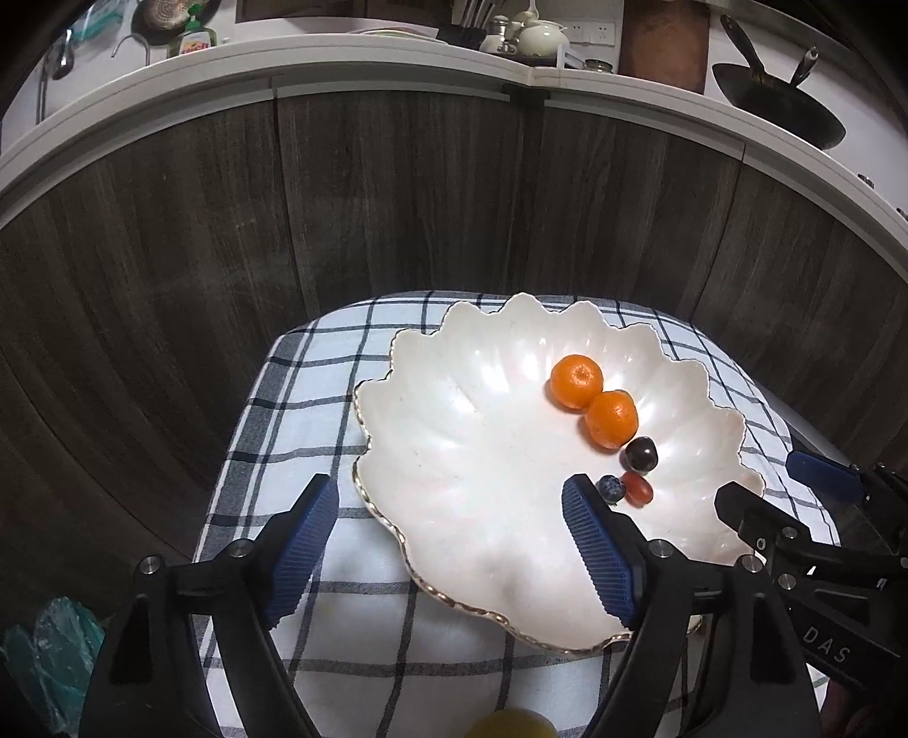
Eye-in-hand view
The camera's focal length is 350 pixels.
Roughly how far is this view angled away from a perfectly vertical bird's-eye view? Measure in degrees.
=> 48
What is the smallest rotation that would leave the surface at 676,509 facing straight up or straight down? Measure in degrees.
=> 30
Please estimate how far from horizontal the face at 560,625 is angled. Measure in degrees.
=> 64
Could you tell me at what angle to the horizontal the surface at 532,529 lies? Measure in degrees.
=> 3
